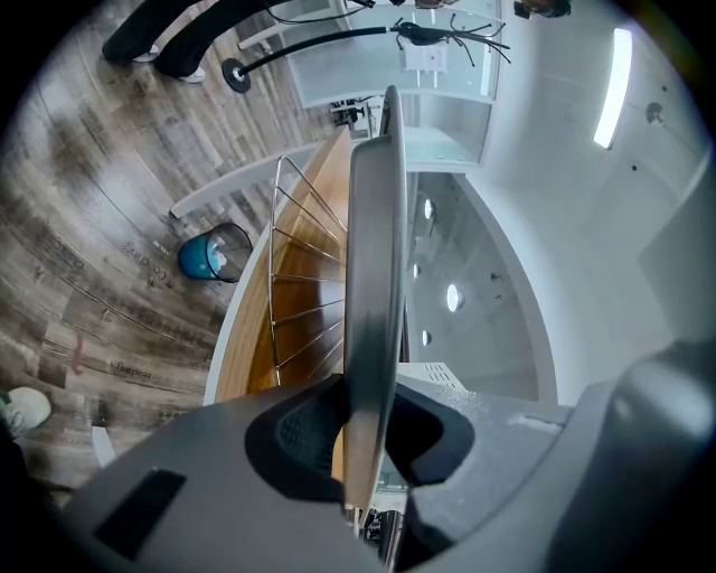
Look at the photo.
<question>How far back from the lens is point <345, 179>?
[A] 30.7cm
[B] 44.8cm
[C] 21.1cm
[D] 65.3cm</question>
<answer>A</answer>
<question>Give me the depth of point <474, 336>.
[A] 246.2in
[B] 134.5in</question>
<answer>B</answer>
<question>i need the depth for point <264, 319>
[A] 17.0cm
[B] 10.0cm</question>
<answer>B</answer>
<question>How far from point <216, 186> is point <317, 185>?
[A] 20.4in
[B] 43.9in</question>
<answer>A</answer>
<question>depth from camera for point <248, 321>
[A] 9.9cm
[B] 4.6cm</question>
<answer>A</answer>
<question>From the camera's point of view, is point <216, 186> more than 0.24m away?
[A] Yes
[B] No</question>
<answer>A</answer>
